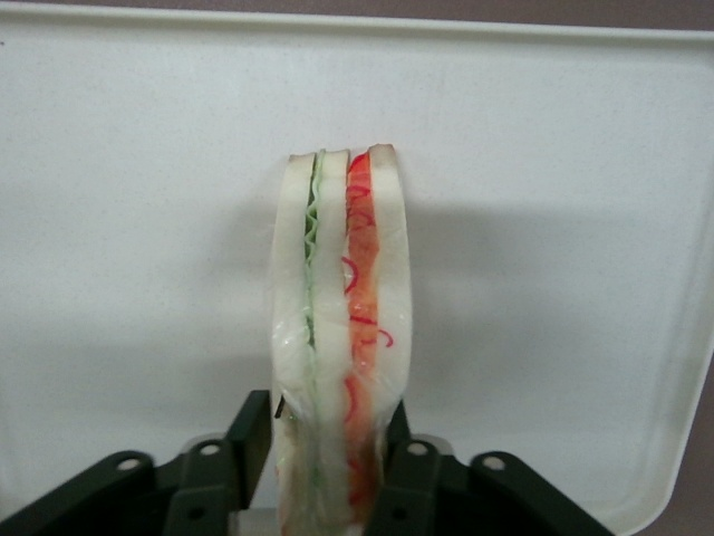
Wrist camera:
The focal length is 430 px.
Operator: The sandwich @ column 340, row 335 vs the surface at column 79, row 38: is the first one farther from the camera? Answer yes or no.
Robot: no
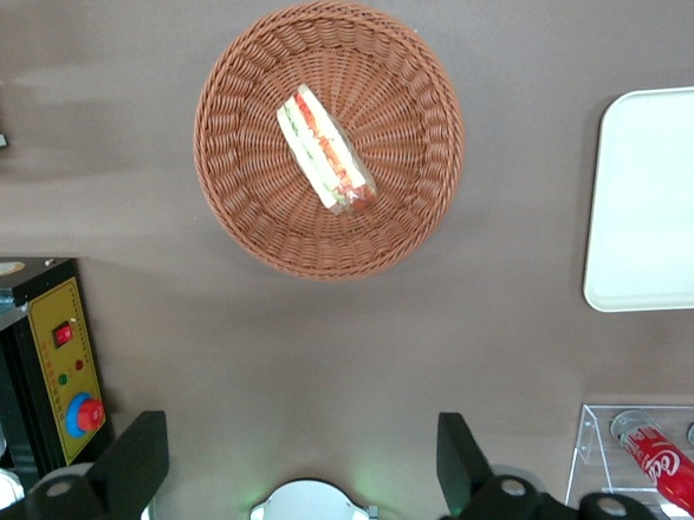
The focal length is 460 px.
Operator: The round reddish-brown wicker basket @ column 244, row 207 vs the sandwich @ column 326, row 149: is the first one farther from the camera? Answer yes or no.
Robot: yes
